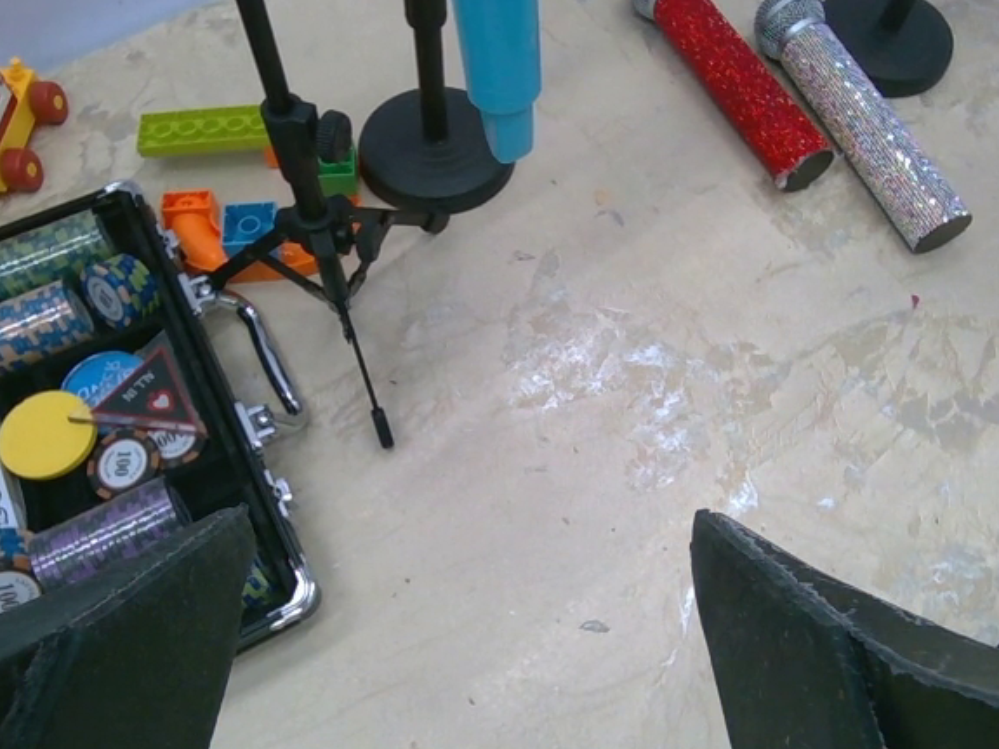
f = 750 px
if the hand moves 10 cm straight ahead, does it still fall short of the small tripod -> yes
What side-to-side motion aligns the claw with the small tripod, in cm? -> That's 8.6 cm to the left.
